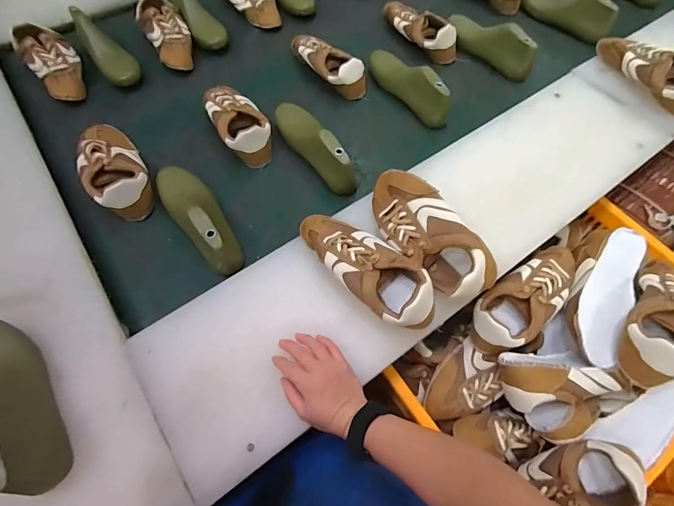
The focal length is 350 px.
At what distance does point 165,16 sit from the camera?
2.607 feet

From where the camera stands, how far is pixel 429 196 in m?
0.536

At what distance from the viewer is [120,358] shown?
479 mm

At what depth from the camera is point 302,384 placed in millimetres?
431

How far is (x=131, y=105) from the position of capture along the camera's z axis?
30.05 inches

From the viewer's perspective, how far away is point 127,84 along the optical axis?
0.780 meters

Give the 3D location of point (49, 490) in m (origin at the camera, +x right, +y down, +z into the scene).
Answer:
(-0.327, 0.270, 0.398)

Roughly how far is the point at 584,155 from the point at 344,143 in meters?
0.434

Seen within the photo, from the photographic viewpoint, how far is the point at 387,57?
77.2 cm

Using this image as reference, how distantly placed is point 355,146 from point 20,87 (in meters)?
0.704

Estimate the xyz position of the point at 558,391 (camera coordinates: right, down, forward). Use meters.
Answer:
(0.311, 0.194, 0.492)

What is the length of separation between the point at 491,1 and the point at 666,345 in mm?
907

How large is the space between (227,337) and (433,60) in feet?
2.563

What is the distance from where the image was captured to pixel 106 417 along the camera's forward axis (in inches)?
17.36

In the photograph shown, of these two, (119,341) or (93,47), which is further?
(93,47)

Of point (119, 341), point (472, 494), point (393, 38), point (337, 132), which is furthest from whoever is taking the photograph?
point (393, 38)

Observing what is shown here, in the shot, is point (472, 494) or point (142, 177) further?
point (142, 177)

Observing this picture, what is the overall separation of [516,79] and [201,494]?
3.263 feet

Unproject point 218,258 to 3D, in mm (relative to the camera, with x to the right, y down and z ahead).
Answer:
(-183, 8, 543)

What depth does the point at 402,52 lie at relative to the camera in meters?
0.857

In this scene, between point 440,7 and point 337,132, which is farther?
point 440,7

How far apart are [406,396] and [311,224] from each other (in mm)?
314

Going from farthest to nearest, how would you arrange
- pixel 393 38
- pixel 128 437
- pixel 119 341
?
pixel 393 38 → pixel 119 341 → pixel 128 437
